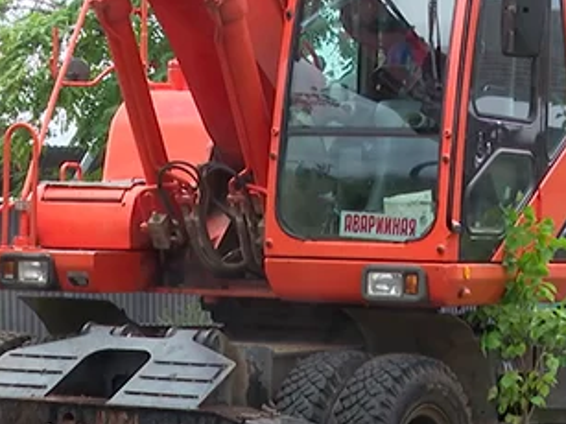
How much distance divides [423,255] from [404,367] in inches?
22.1

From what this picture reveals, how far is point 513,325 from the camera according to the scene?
9051 mm

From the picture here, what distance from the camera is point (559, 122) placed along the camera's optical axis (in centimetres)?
991

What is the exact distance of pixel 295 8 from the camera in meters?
9.42

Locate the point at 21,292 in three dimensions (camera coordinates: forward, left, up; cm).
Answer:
(996, 139, -43)

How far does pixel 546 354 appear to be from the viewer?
29.5 feet

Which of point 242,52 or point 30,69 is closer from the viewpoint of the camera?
point 242,52

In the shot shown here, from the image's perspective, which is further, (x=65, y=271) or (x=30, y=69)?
(x=30, y=69)

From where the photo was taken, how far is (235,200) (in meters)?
9.58

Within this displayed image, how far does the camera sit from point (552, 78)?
9823 millimetres

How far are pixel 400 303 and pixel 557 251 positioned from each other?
127 centimetres

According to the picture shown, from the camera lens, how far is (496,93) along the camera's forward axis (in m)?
9.33

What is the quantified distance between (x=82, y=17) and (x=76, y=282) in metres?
1.41

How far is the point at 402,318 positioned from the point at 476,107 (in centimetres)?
114

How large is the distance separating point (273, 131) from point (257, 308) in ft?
3.70

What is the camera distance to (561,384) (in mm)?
10215

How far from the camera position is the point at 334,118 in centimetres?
925

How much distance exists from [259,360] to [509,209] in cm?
151

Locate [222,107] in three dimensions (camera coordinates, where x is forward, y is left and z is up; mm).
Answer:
(9530, 309, 529)

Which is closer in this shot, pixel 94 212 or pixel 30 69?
pixel 94 212

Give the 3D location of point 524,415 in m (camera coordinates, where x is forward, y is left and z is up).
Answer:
(9.15, -1.18, -0.99)
